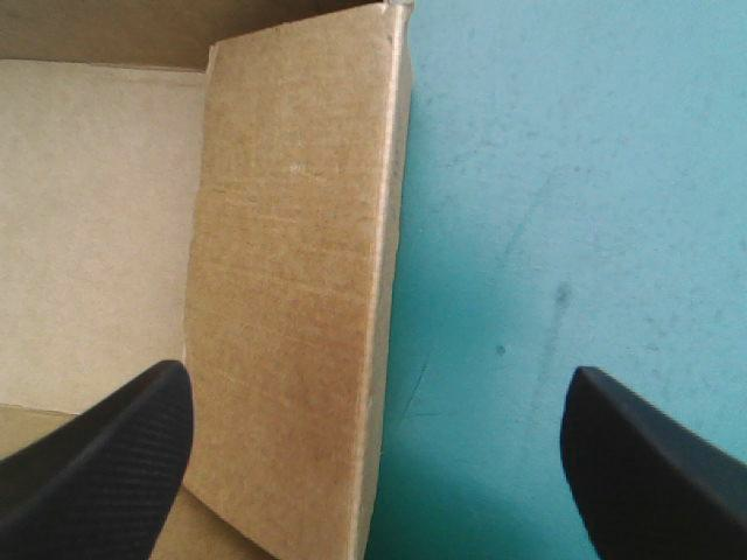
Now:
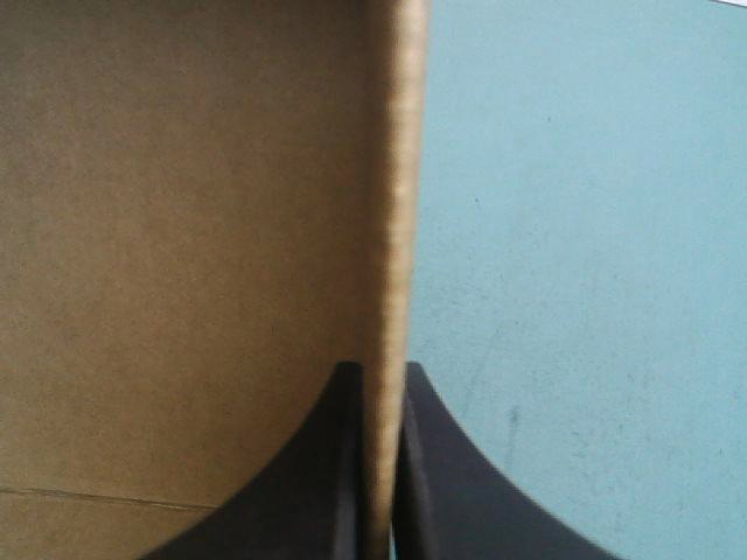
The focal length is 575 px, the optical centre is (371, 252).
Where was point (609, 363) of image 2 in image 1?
[714, 225]
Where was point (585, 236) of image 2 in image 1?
[703, 27]
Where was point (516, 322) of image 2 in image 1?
[576, 168]
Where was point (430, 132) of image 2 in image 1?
out of view
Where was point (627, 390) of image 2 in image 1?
[736, 263]
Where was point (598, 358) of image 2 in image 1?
[697, 218]
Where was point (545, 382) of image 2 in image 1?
[611, 252]
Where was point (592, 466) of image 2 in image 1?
[666, 363]
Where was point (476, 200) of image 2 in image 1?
out of view
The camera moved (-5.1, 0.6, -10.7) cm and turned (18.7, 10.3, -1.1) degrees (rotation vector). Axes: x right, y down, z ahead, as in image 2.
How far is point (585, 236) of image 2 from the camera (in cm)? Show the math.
Match in image 1: (703, 27)
Lens distortion: small
Without the rotation = (703, 27) rotated by (-18.7, -10.3, 1.1) degrees = (563, 239)
Shift in x = 563 − 585 = -22 px
Pixels from centre = 563 − 371 = 192 px
Depth = (focal length × move right − pixels from centre × move ahead) ÷ shift = (575 × (-5.1) − 192 × (-10.7)) ÷ (-22) = (-2932.5 − (-2054.4)) ÷ (-22) = -878.1 ÷ (-22) = 39.9 cm
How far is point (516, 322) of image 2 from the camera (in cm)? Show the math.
Match in image 1: (576, 168)
Lens distortion: small
Without the rotation = (576, 168) rotated by (-18.7, -10.3, 1.1) degrees = (465, 360)
Shift in x = 465 − 516 = -51 px
Pixels from centre = 465 − 371 = 94 px
Depth = (focal length × move right − pixels from centre × move ahead) ÷ shift = (575 × (-5.1) − 94 × (-10.7)) ÷ (-51) = (-2932.5 − (-1005.8)) ÷ (-51) = -1926.7 ÷ (-51) = 37.8 cm
